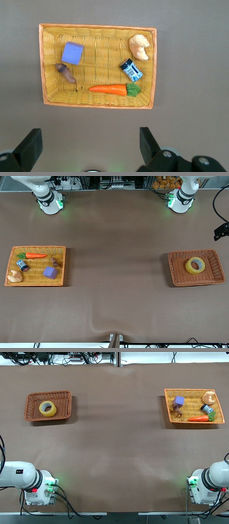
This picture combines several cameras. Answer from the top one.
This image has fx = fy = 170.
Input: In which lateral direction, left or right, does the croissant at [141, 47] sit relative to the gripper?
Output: Pretty sure it's right.
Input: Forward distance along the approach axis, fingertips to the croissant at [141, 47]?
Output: 40.3 centimetres in the pointing direction.
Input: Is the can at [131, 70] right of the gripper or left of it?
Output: It's right for the can at [131, 70].
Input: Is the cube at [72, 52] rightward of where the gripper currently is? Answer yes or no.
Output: No
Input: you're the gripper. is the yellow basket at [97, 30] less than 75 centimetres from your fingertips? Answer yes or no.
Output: Yes
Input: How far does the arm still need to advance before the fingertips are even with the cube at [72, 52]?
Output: 41.2 centimetres from the fingertips.
